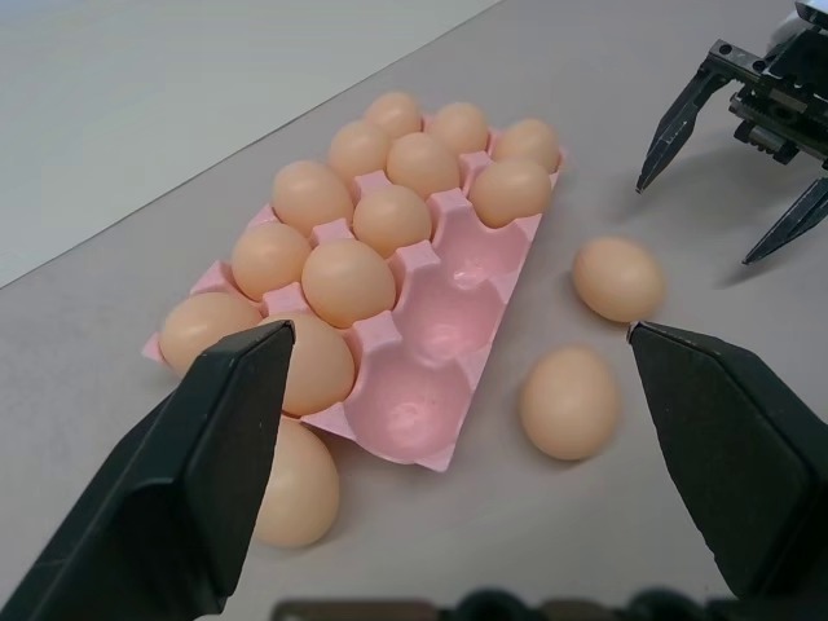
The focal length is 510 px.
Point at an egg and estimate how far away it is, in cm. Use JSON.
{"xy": [571, 395], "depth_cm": 18.9}
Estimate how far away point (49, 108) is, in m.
0.391
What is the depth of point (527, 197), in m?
0.255
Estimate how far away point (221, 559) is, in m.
0.068
